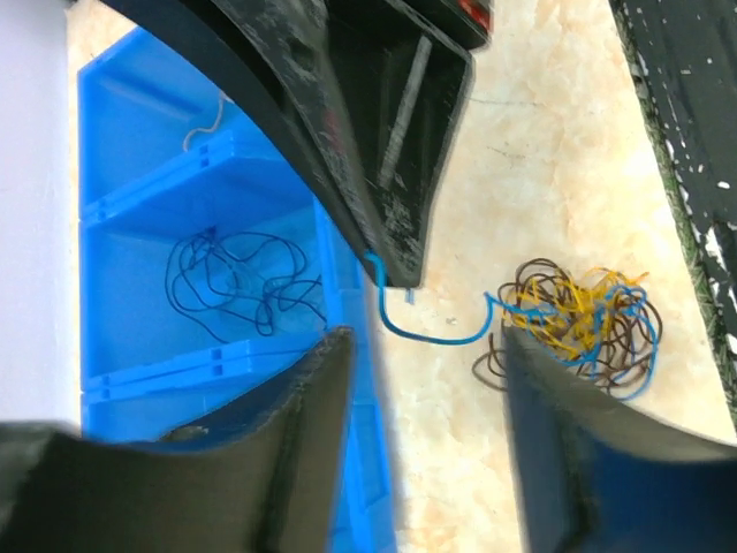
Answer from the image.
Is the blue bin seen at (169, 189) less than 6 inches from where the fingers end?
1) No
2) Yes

1)

